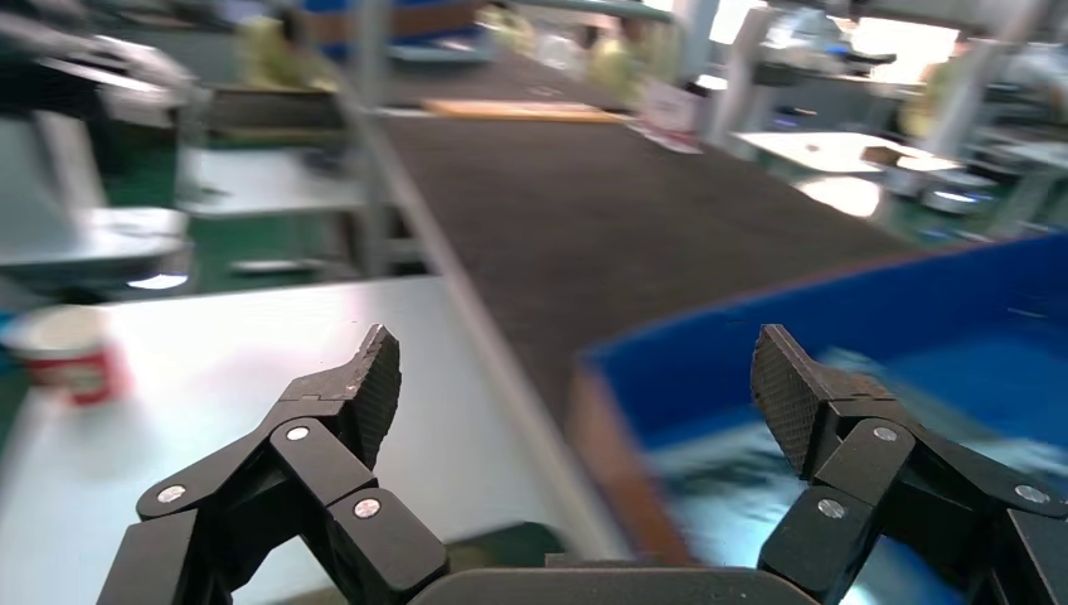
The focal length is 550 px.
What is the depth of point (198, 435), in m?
0.625
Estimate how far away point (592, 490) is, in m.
0.330
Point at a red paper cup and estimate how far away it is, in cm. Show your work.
Position in the image: (53, 339)
Edges: (48, 308), (68, 394)
Apparent size = √((68 - 48)² + (394 - 308)²) = 88 px
Physical size ≈ 10.2 cm
Distance = focal length × physical size / apparent size = 550 × 10.2 / 88 = 63.8 cm
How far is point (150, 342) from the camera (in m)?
0.752
